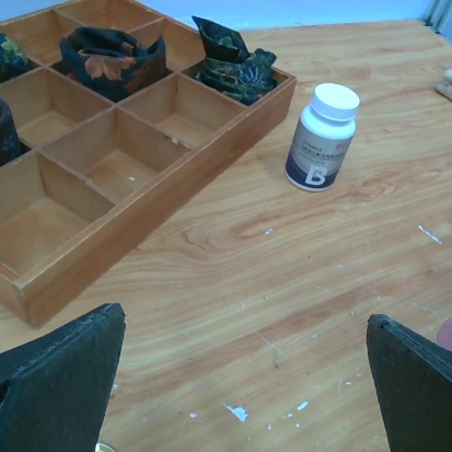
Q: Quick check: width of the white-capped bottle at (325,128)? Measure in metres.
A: Best guess: 0.047 m.
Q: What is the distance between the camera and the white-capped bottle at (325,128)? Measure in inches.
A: The depth is 14.1 in.
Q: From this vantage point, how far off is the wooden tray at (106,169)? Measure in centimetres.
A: Somewhere near 37.5 cm.
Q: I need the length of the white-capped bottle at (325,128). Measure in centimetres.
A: Somewhere around 9.4 cm.
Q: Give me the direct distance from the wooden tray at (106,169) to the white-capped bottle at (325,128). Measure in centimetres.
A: roughly 19.3 cm
